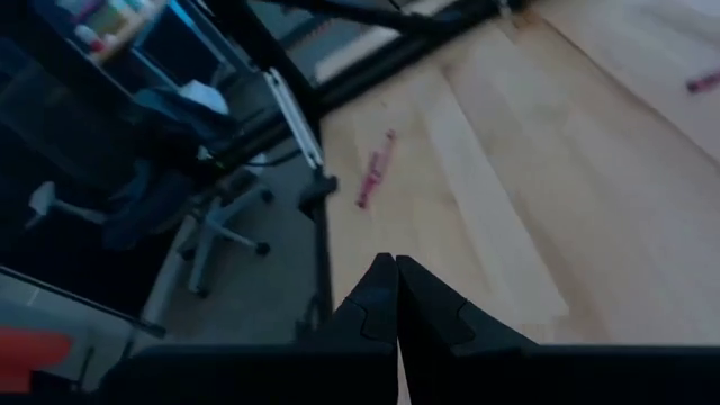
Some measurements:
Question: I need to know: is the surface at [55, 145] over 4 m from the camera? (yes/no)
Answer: no

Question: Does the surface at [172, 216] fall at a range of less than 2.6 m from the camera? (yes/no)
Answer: yes

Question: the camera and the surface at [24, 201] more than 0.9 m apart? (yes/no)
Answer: yes

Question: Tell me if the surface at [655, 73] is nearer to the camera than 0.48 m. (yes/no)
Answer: yes

